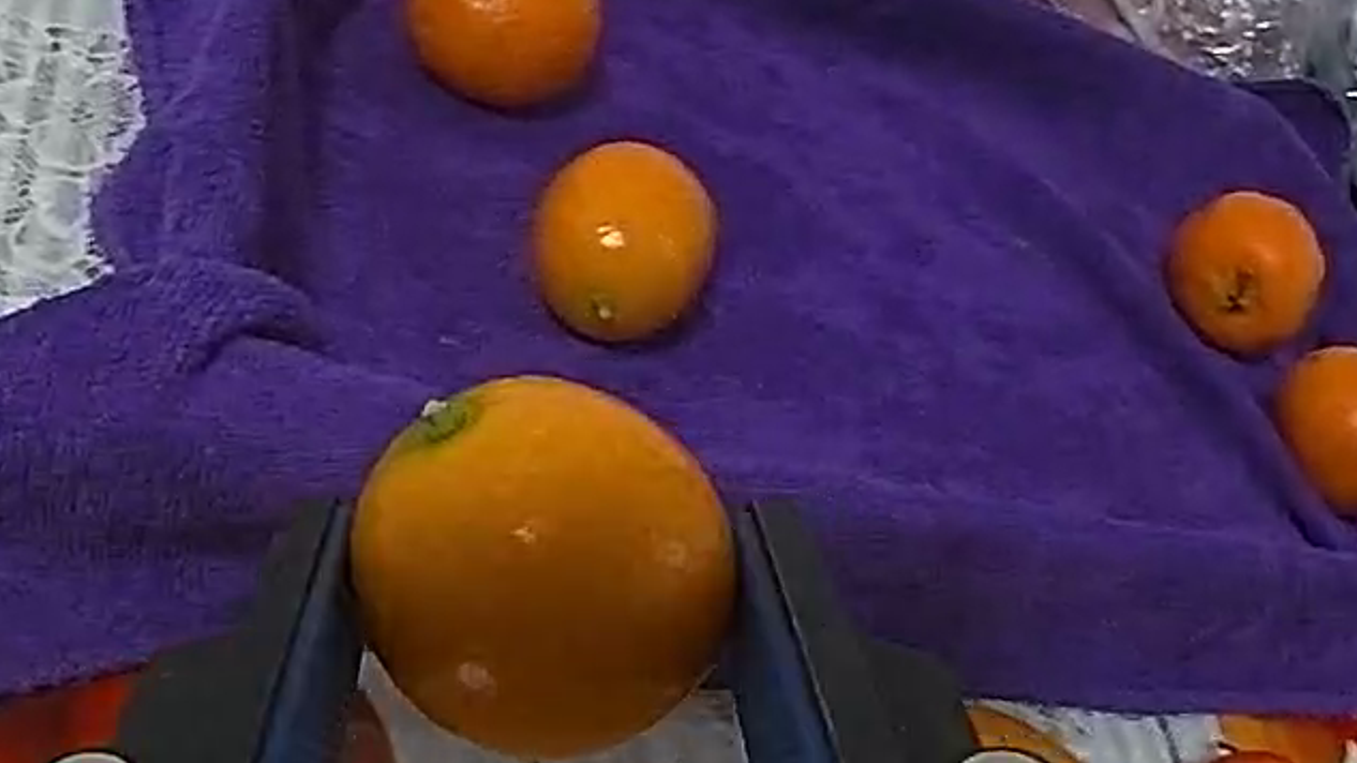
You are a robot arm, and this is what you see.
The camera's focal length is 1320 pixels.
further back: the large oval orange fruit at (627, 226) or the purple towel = purple towel
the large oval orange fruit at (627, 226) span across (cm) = 3.1
